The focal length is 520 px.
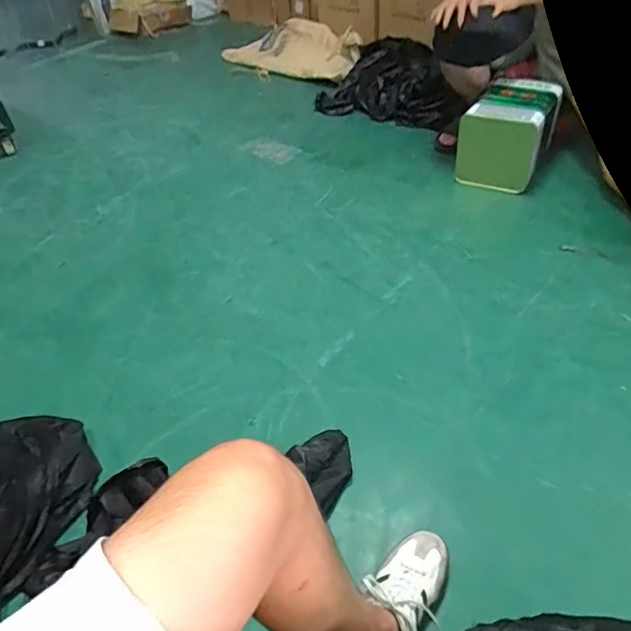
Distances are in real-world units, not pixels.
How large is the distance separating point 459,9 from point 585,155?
2.012ft

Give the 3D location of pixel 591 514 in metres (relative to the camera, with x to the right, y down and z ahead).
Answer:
(0.486, 0.351, 0.916)

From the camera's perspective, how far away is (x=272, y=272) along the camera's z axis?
1459mm

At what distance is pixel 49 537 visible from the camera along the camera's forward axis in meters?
0.937

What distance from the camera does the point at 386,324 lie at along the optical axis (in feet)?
4.222

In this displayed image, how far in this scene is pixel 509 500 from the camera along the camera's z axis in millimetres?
947

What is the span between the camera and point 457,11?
1496 millimetres

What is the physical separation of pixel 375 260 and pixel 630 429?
743 millimetres

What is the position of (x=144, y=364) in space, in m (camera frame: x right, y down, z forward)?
(-0.415, 0.118, 1.262)

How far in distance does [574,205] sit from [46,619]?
1.649 meters

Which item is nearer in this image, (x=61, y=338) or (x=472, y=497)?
(x=472, y=497)

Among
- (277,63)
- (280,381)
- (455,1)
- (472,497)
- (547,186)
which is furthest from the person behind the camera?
(277,63)

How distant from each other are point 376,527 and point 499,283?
2.415ft

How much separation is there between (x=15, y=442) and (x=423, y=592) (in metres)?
0.807

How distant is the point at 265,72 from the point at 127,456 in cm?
196.9

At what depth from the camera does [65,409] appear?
1.180 metres

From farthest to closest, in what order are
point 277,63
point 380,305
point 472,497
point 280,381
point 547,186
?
point 277,63, point 547,186, point 380,305, point 280,381, point 472,497

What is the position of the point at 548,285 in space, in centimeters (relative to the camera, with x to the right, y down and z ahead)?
(59.7, -7.7, 133.3)

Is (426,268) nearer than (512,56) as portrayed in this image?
Yes

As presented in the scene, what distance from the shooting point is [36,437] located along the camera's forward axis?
1.035m

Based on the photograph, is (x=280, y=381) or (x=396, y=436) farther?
(x=280, y=381)

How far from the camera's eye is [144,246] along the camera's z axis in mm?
1613

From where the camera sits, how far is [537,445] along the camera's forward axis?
3.316 feet
